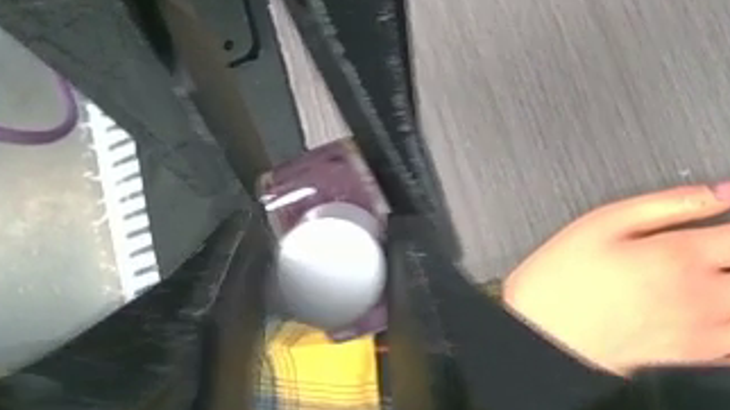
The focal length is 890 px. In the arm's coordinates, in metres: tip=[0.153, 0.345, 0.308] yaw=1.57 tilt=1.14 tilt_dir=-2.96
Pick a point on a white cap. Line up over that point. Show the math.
White cap: pixel (329, 257)
Spot straight below the gripper: (319, 228)
Offset right in the picture ≈ 0.010 m
Offset up in the picture ≈ -0.007 m
Picture right, in the arm's axes = (cos(yaw), sin(yaw)) = (cos(1.57), sin(1.57)) = (0.001, 1.000)
Picture up, in the arm's axes = (-sin(yaw), cos(yaw)) = (-1.000, 0.001)
Move = offset right · picture right + offset up · picture up = 0.010 · (0.001, 1.000) + (-0.007) · (-1.000, 0.001) = (0.007, 0.010) m
Target = tip + move = (0.153, 0.345) + (0.007, 0.010) = (0.160, 0.355) m
Distance to move = √(0.007² + 0.010²) = 0.012 m
Lined up before moving (within 0.02 m)? 0.012 < 0.02, so yes
